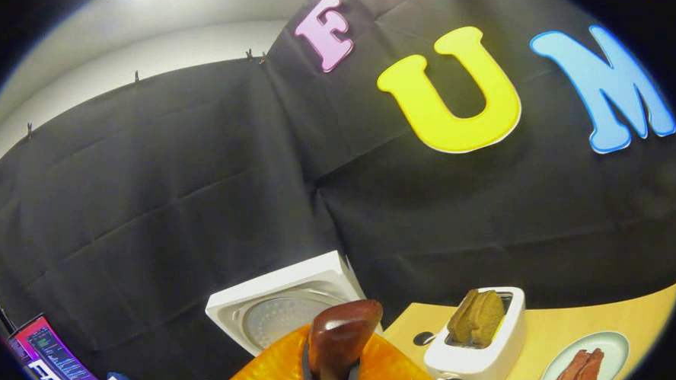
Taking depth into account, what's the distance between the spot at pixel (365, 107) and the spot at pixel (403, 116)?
around 9.9 cm
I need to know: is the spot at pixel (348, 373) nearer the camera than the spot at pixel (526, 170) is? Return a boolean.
true
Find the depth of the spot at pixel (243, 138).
around 79.6 cm
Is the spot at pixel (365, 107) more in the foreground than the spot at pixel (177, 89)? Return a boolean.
true
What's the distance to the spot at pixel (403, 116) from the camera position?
around 54.4 cm
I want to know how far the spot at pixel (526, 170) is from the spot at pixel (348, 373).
around 54.8 cm
